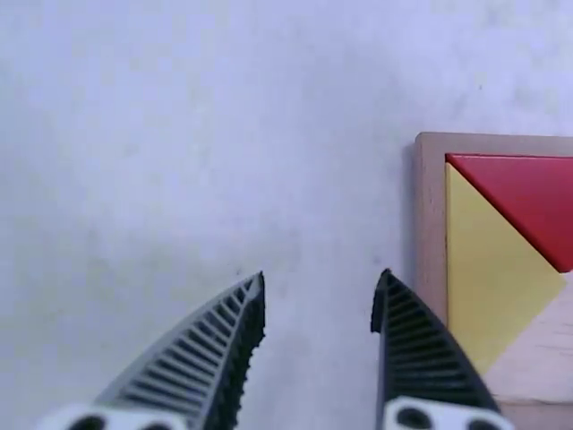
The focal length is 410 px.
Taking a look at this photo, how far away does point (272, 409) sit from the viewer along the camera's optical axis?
0.503ft

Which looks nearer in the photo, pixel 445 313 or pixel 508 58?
pixel 445 313

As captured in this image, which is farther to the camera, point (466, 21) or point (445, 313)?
point (466, 21)

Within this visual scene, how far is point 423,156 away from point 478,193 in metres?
0.025

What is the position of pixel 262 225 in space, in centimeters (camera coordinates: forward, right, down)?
(16.1, -0.6, 0.6)

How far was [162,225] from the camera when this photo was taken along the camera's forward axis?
0.160 m

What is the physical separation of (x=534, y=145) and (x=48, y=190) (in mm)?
194

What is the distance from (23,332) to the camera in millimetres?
155

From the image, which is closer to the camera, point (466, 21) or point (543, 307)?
point (543, 307)

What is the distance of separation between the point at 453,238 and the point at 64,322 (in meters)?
0.151

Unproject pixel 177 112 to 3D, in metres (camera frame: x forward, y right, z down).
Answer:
(0.166, -0.040, -0.040)

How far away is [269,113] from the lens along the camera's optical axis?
0.167 meters

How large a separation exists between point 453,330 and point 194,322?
9.9cm

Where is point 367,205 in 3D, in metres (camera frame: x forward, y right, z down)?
(0.163, 0.036, -0.002)

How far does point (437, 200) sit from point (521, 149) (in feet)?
0.136

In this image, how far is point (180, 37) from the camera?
0.170 m

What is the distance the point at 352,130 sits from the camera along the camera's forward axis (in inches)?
6.59

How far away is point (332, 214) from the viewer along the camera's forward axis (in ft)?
0.533

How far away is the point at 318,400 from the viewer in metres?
0.154

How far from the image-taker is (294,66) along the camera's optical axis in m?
0.170

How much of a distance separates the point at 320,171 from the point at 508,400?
4.39 inches
